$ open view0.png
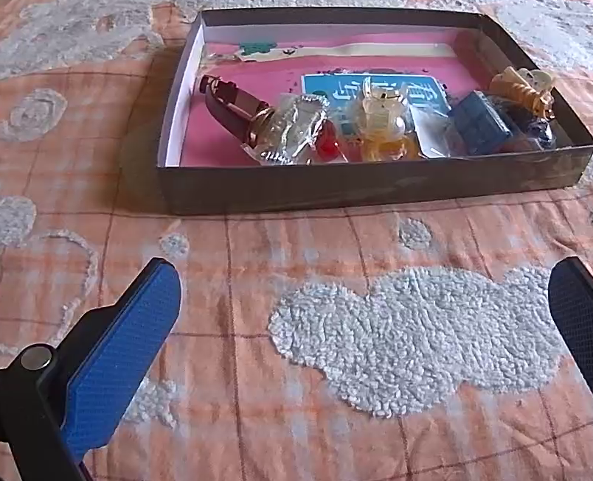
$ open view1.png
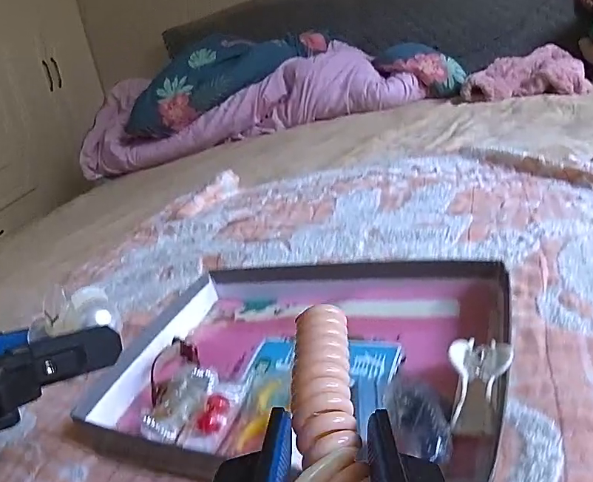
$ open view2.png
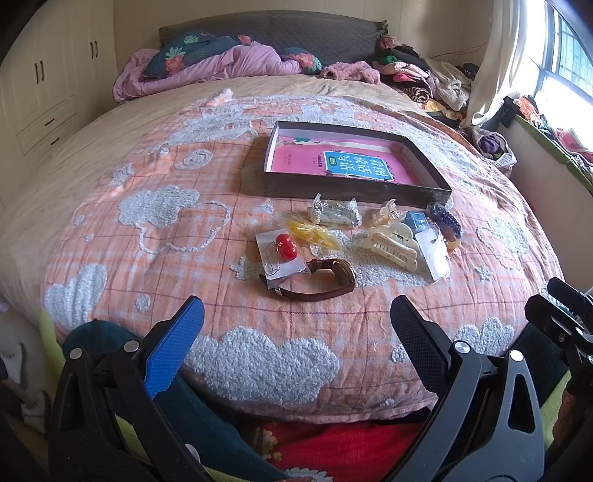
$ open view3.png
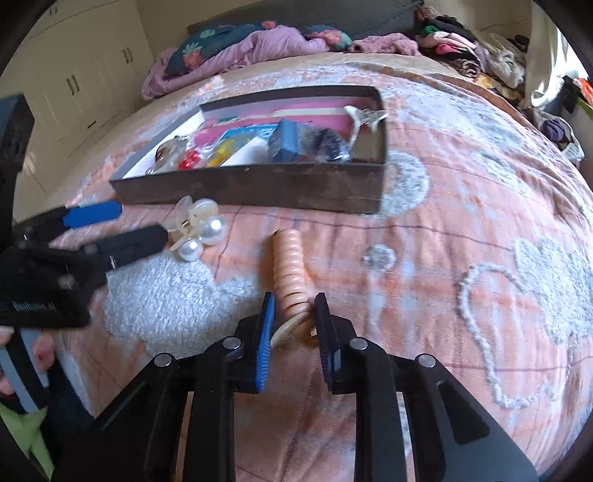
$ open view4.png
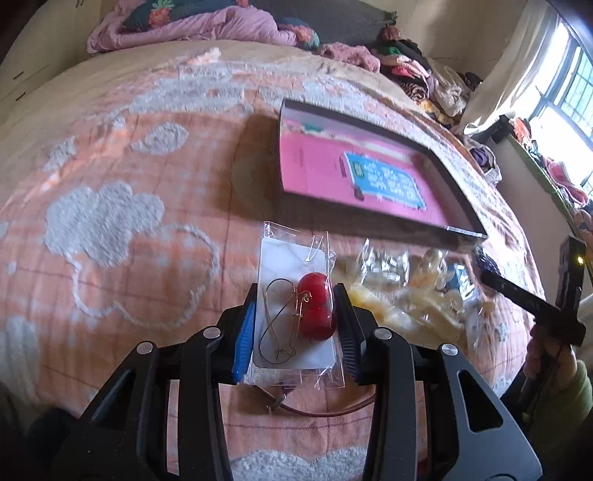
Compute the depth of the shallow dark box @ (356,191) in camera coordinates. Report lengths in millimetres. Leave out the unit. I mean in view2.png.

310

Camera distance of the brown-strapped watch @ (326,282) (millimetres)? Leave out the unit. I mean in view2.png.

238

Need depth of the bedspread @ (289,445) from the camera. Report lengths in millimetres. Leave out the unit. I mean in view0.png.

204

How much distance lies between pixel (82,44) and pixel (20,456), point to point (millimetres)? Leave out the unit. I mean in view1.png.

3074

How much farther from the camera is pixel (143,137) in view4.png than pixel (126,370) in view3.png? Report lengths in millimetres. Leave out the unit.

121

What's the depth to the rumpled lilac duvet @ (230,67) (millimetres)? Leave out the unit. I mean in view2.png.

1154

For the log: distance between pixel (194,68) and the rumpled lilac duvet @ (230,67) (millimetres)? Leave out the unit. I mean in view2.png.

244

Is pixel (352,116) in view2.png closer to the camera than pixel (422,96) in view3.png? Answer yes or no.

No

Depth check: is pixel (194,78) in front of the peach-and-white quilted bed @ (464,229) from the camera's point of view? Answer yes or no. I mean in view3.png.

No

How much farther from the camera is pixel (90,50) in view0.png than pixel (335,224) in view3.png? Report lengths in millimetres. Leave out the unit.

254

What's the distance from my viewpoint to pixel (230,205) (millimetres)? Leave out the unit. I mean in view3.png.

182

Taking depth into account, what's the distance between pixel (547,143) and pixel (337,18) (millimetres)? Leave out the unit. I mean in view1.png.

1490

